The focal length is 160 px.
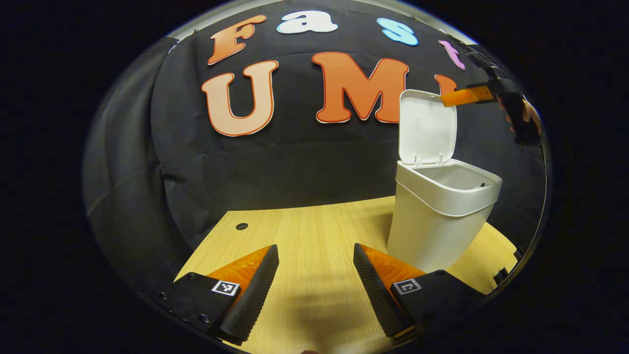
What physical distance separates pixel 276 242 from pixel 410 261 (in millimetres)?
373

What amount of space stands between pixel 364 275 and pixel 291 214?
0.515 m

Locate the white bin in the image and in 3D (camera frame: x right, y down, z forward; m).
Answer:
[433,226], at (0.175, 0.077, 0.173)

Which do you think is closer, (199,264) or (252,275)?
(252,275)

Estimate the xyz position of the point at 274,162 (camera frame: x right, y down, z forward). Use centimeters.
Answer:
(-13.8, -7.2, 53.5)

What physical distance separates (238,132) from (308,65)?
0.349 meters

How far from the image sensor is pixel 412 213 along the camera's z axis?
23.4cm

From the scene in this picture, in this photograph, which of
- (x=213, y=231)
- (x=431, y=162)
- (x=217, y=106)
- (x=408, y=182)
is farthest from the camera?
(x=213, y=231)

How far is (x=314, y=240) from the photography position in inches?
17.24

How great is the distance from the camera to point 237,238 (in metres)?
0.464

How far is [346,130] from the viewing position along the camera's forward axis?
0.487m

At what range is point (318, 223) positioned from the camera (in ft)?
1.695

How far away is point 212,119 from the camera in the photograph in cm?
44.5

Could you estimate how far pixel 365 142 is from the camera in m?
0.507

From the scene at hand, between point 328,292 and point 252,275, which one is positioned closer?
point 252,275

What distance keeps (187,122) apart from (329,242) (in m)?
0.707

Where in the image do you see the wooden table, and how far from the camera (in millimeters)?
(304, 231), 486 millimeters

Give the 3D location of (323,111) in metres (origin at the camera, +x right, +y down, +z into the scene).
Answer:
(0.030, -0.247, 0.451)

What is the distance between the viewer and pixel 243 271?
0.085m
